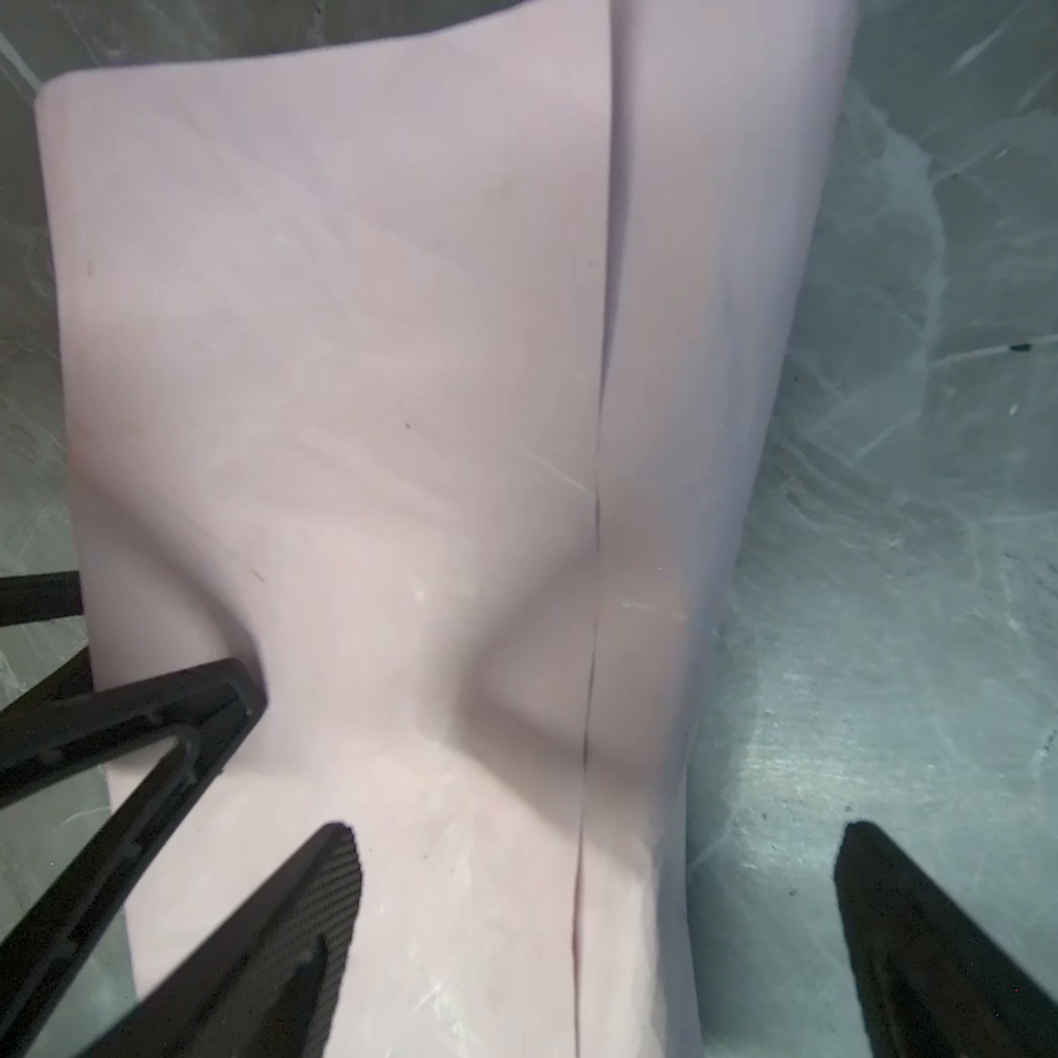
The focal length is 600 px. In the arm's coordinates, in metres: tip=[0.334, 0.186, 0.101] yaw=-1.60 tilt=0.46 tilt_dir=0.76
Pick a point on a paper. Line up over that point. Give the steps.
Paper: at (430, 270)
Spot straight below the gripper: (690, 650)
Error right in the picture ≈ -0.031 m
Error up in the picture ≈ 0.086 m
Picture right, in the arm's axes = (cos(yaw), sin(yaw)) = (cos(-1.60), sin(-1.60)) = (-0.029, -1.000)
Picture up, in the arm's axes = (-sin(yaw), cos(yaw)) = (1.000, -0.029)
Move = error right * picture right + error up * picture up = -0.031 * (-0.029, -1.000) + 0.086 * (1.000, -0.029) = (0.087, 0.029) m
Goal = tip + move = (0.334, 0.186) + (0.087, 0.029) = (0.421, 0.215) m
Distance to move = sqrt(0.087^2 + 0.029^2) = 0.092 m
Lined up before moving (within 0.02 m)? 0.092 >= 0.02, so no
